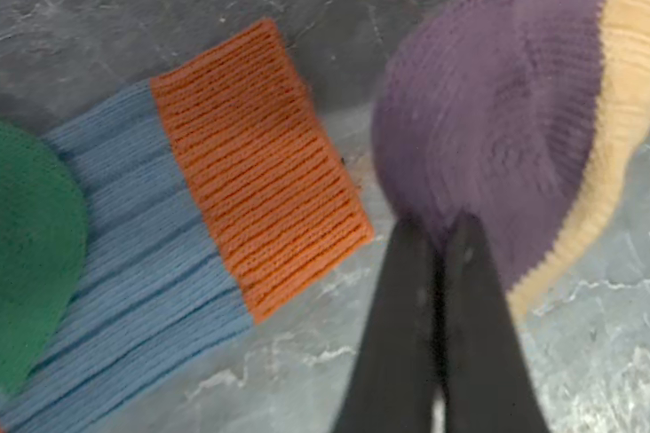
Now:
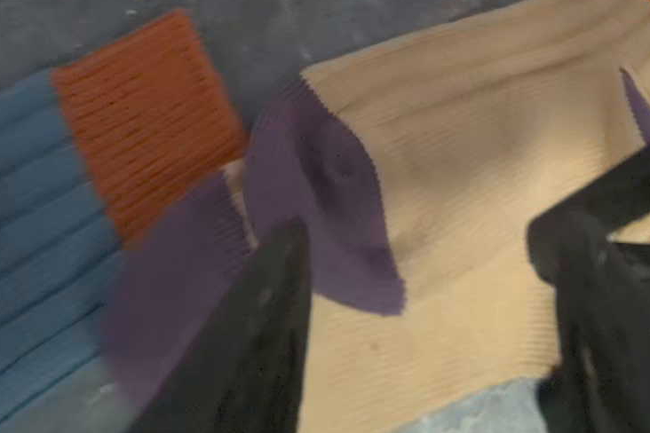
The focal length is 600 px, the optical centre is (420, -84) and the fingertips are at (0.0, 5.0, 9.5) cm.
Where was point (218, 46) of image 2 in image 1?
[305, 55]
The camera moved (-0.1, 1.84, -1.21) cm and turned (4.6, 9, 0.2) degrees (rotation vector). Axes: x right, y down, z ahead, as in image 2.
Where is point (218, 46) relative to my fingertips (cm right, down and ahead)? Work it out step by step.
Same point in image 1: (305, 55)
Lens distortion: small
Corrected for the turn = (305, 55) rotated by (-4.6, -9, -0.2) degrees = (200, 115)
Disparity in y = 115 - 46 = 69 px
Pixels from centre = 115 - (-84) = 199 px
Depth = (focal length * move down - pixels from centre * move ahead) / disparity = (600 * 1.84 - 199 * (-1.21)) / 69 = (1104 - (-240.79)) / 69 = 1344.79 / 69 = 19.5 cm
Right of the camera ≈ -6.5 cm
Down from the camera ≈ 4.0 cm
From the fingertips = (right, down, depth) - fingertips = (-6.5, 4.0, 19.5) - (0.0, 5.0, 9.5) = (-6.5, -1.0, 10.0) cm
Between the fingers? no
